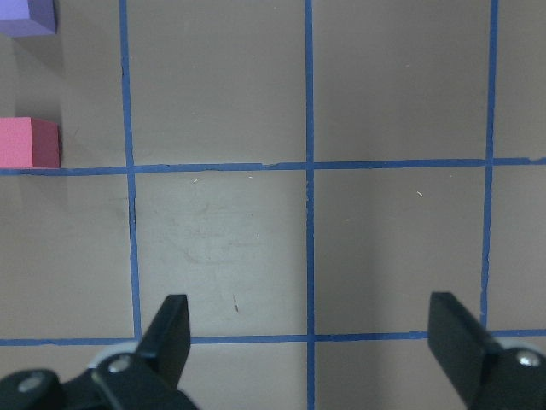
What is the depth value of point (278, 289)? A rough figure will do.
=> 55 centimetres
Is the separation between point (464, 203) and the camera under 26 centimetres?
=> no
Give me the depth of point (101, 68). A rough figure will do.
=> 52 centimetres
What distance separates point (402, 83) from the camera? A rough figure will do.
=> 53 centimetres
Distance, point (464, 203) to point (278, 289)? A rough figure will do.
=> 28 centimetres
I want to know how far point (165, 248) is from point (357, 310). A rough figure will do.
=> 28 centimetres
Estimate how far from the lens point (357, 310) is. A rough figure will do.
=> 55 centimetres
